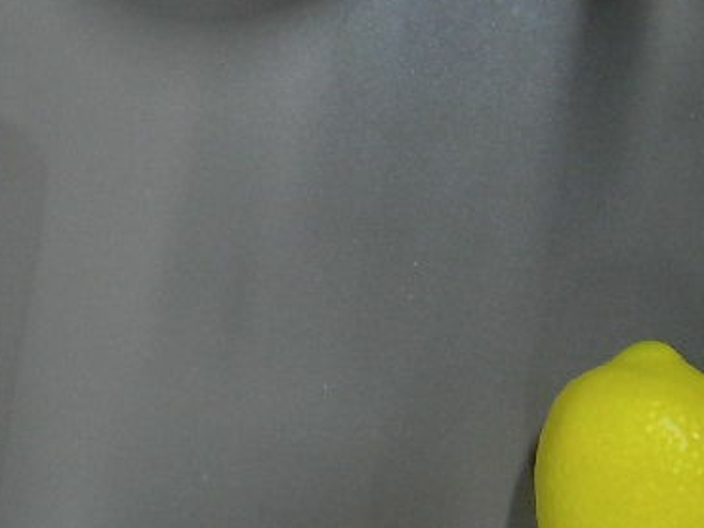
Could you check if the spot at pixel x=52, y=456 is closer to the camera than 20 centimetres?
No.
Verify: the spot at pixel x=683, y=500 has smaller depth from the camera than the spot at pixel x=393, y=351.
Yes.
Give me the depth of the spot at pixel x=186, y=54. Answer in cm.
The scene depth at the spot at pixel x=186, y=54 is 33.3 centimetres.
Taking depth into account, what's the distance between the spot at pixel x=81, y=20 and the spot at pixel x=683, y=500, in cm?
Measured point to point, the spot at pixel x=81, y=20 and the spot at pixel x=683, y=500 are 26.6 centimetres apart.
